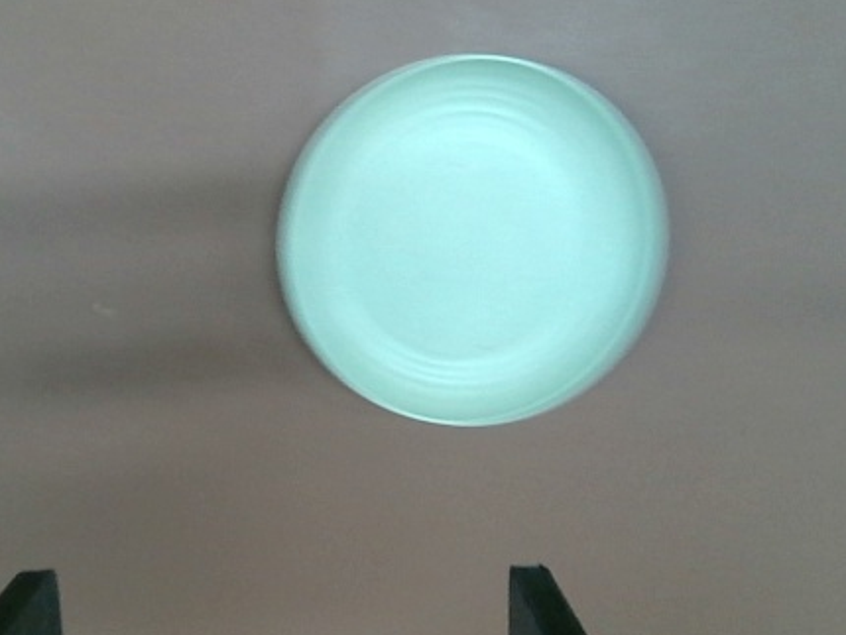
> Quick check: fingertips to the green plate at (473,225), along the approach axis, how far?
The green plate at (473,225) is 12.7 in ahead.
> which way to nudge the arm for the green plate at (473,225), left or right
Right for the green plate at (473,225).
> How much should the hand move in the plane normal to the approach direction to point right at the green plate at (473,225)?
Move the gripper 3.9 in right and 2.9 in up.
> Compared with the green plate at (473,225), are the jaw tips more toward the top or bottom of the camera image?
The jaw tips are nearer the bottom of the camera image than the green plate at (473,225).
